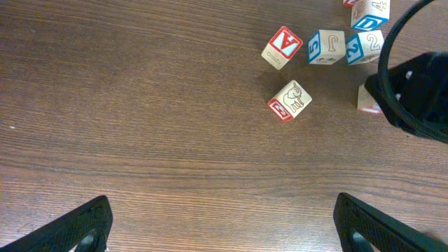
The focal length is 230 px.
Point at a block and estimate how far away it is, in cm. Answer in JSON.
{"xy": [291, 99], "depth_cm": 24.2}
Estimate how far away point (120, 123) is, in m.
0.248
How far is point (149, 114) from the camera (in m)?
0.253
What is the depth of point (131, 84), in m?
0.255
